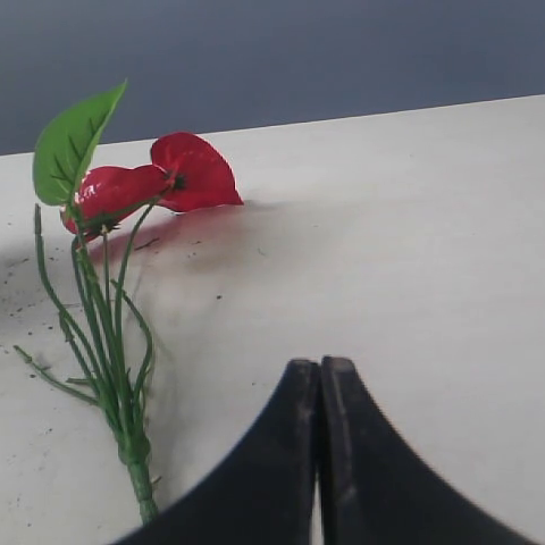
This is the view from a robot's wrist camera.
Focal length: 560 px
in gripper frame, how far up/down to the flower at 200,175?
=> 0.038 m down
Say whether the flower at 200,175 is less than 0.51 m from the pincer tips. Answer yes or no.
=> Yes
